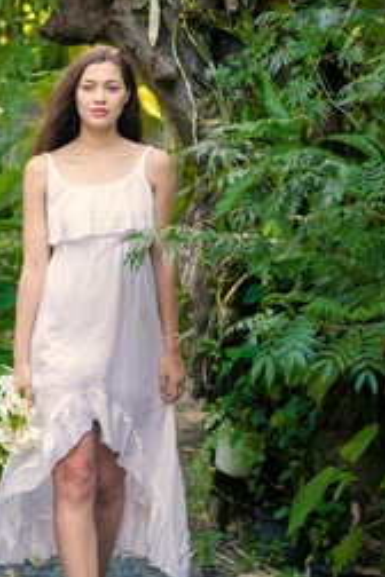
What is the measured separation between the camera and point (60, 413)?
4459 millimetres

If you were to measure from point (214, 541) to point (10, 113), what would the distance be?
164 centimetres

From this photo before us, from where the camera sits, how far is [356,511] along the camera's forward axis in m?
5.07

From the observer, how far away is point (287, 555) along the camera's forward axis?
542cm

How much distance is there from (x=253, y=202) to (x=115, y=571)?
70.3 inches

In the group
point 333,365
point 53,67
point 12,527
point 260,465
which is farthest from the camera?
point 53,67

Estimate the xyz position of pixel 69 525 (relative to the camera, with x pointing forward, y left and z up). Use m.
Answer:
(4.41, 0.32, -0.62)

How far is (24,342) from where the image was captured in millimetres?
4514

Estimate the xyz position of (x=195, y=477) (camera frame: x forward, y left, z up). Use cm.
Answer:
(630, -1, -71)

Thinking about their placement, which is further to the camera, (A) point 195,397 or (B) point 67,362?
(A) point 195,397

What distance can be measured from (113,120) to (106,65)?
15cm

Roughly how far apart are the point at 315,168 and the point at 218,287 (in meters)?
1.16

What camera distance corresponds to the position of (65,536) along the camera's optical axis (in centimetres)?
441

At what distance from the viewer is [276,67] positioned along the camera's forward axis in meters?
4.75

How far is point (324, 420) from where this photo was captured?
522 cm

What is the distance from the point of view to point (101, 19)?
18.8 feet

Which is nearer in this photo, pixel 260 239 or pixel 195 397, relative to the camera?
pixel 260 239

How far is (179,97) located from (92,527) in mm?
1613

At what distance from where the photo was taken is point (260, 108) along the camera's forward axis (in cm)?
521

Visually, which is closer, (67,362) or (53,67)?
(67,362)

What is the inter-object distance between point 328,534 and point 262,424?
42cm

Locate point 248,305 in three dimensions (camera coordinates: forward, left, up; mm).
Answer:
(5399, -179, -54)

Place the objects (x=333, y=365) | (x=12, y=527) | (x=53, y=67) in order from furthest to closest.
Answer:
(x=53, y=67)
(x=12, y=527)
(x=333, y=365)
